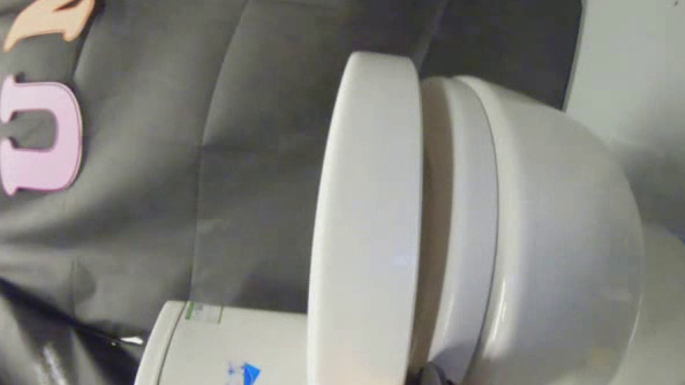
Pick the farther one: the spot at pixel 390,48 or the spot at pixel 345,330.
That would be the spot at pixel 390,48.

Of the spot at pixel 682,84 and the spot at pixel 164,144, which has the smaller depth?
It's the spot at pixel 682,84.

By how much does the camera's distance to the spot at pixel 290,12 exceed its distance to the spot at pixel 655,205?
Depth difference is 9.1 inches.

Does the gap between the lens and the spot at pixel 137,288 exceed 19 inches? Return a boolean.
true

